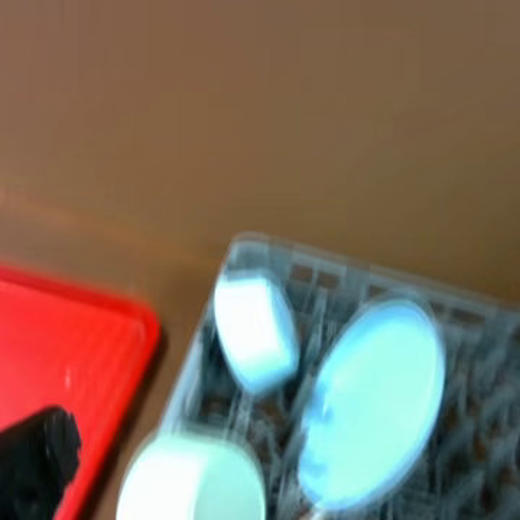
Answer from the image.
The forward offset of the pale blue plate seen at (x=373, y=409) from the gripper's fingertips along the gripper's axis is 9.5 inches.
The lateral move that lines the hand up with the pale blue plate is 2.6 inches to the right.
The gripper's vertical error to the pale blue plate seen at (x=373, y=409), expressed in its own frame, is 8.4 inches down.
